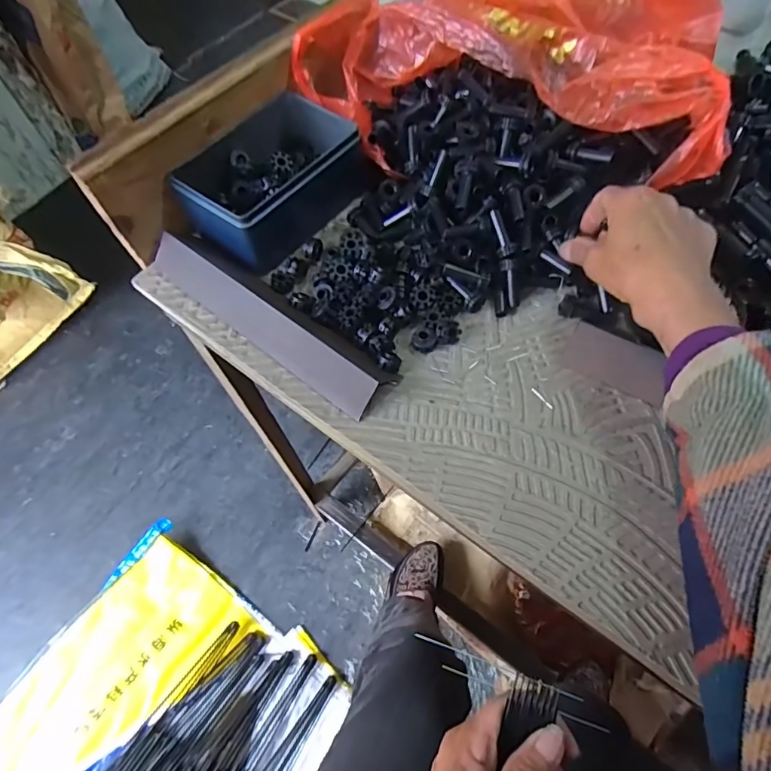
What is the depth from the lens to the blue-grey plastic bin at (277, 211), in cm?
44.2
